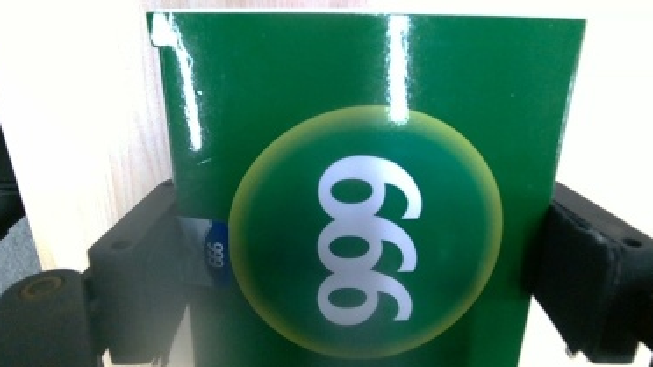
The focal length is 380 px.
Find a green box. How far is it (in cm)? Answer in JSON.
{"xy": [362, 134], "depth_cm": 7.1}
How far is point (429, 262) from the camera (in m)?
0.078
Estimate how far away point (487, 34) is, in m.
0.067
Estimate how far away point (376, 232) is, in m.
0.076
